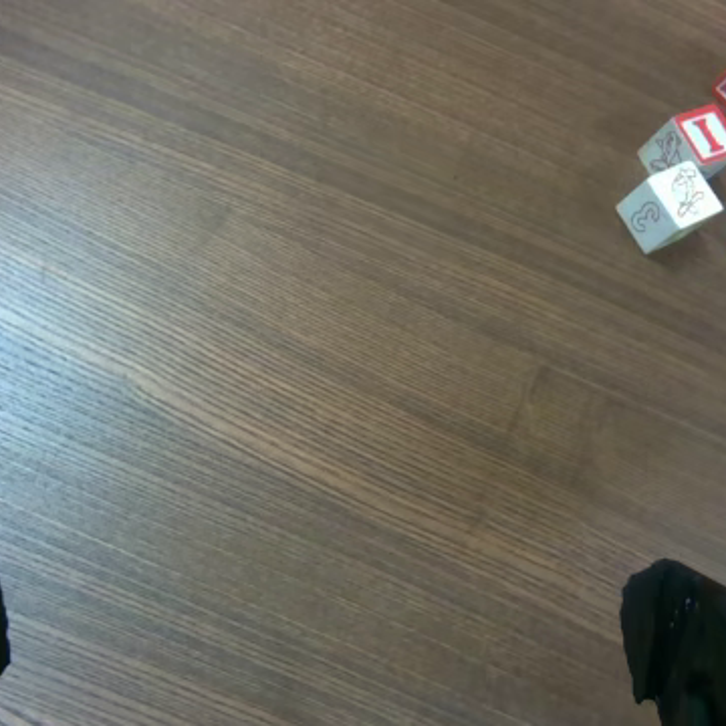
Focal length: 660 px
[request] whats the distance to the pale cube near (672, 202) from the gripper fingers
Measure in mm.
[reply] approx 296 mm
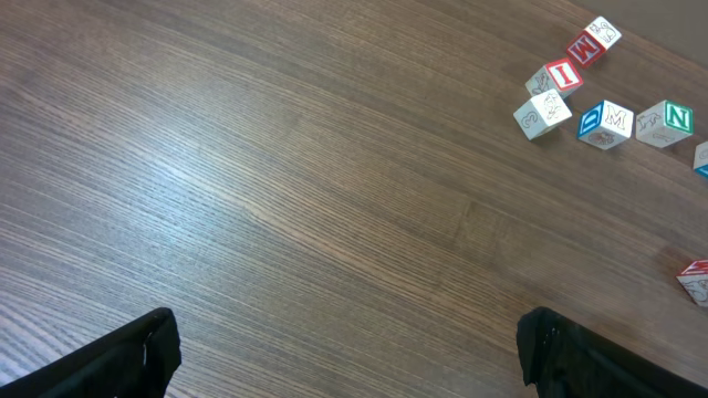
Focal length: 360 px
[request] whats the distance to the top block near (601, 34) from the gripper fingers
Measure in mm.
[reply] approx 410 mm
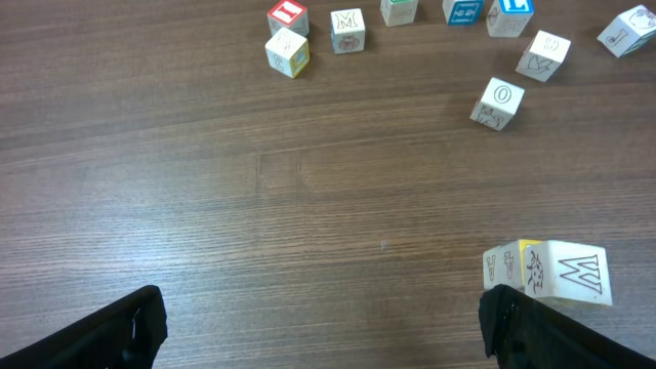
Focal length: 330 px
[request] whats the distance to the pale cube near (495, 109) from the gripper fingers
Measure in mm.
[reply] approx 260 mm
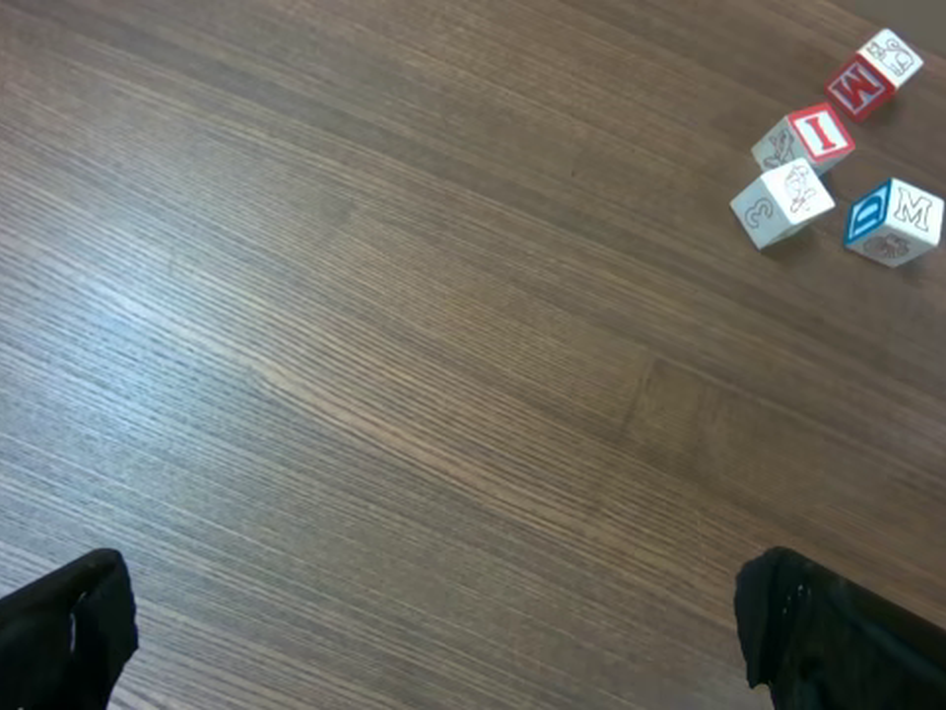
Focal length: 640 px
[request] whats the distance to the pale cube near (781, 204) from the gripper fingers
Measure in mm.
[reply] approx 293 mm
